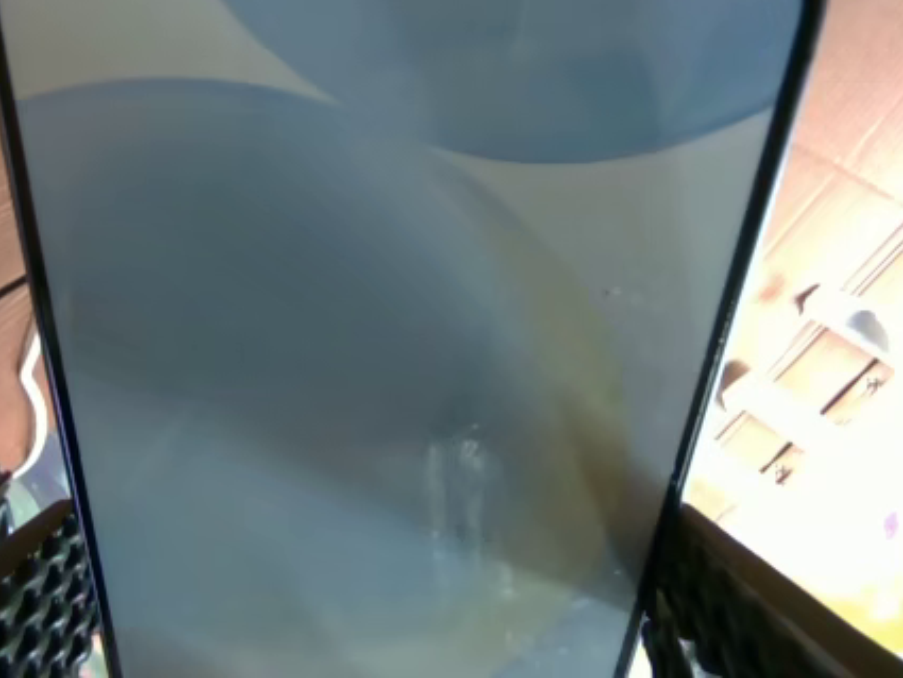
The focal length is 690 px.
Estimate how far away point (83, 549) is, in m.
0.093
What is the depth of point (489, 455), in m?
0.083
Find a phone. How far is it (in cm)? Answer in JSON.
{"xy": [396, 134], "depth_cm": 6.7}
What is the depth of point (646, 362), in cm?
7.7
